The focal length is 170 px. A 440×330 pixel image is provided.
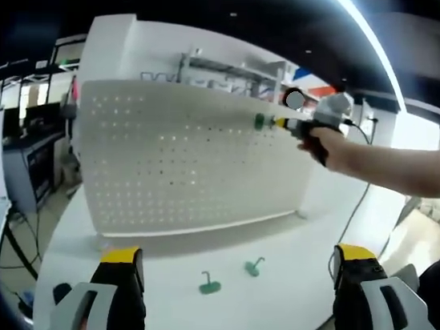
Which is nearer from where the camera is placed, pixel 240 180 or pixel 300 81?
pixel 240 180

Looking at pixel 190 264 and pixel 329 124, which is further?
pixel 190 264

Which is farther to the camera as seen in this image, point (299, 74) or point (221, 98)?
point (299, 74)

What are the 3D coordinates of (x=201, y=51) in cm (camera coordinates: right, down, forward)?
(-28.8, -154.4, 195.3)

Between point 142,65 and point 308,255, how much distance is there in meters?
3.00

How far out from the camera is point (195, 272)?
0.32 m

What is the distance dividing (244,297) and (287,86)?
3.15 m

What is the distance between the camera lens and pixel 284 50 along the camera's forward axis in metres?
2.67

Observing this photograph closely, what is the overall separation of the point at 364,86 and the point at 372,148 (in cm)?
478.5

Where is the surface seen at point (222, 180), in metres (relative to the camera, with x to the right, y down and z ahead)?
(0.006, 0.039, 0.432)

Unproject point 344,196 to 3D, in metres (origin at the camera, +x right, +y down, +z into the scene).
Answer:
(0.738, 0.188, 0.811)

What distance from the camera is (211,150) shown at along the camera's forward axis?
0.39 m

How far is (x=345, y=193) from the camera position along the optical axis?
86.3 centimetres

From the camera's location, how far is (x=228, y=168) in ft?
1.40

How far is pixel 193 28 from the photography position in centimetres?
222.3

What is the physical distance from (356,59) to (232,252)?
12.802 feet

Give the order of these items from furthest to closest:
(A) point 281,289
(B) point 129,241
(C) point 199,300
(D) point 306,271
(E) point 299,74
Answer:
(E) point 299,74 → (B) point 129,241 → (D) point 306,271 → (A) point 281,289 → (C) point 199,300

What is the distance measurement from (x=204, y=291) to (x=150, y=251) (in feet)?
0.53

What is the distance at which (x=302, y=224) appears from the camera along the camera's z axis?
53.3 cm

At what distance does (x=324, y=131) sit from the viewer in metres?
0.28

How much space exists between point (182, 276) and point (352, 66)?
4224 mm

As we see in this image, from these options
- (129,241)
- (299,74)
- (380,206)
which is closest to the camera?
(129,241)

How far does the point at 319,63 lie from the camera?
2.75m
